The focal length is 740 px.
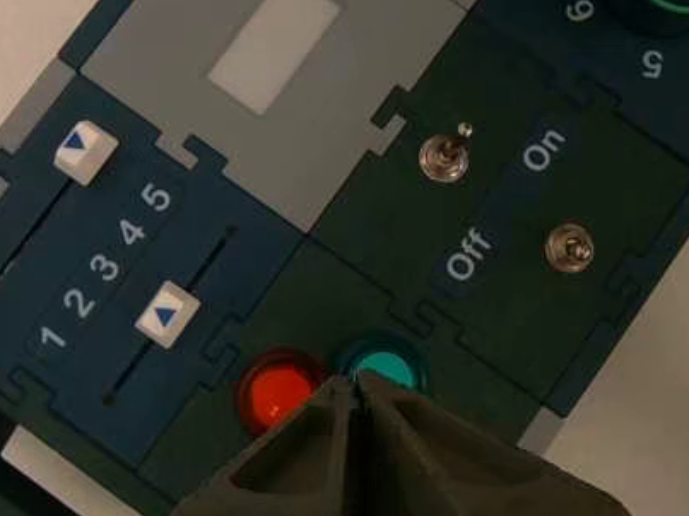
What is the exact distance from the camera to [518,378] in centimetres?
25.4

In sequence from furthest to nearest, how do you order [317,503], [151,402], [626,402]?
[626,402] → [151,402] → [317,503]

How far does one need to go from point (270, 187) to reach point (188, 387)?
0.242 ft

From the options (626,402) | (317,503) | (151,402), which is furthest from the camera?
(626,402)

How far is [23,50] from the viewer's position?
0.34 m

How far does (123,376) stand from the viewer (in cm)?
24.6

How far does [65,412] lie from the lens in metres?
0.24

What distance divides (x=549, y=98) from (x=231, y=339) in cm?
13.9

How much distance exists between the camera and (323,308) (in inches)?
9.93

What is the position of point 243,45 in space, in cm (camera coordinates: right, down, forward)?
(-3.6, -7.5, 26.1)

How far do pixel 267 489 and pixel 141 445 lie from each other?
170 mm

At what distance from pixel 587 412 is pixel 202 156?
0.677ft

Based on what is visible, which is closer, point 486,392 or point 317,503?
point 317,503

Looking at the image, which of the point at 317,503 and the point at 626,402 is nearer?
the point at 317,503

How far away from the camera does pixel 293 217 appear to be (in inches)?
10.05

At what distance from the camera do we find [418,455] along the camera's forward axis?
0.316 feet

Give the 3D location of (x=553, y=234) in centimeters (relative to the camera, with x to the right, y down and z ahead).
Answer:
(7.1, -0.8, 25.9)

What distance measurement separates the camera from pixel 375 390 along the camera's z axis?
0.12m

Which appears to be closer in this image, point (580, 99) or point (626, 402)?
point (580, 99)

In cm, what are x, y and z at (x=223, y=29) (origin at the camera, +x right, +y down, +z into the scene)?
(-4.3, -8.1, 26.2)

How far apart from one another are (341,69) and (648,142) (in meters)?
0.11

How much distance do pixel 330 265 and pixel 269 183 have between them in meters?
0.04

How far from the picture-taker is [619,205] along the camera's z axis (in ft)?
0.86
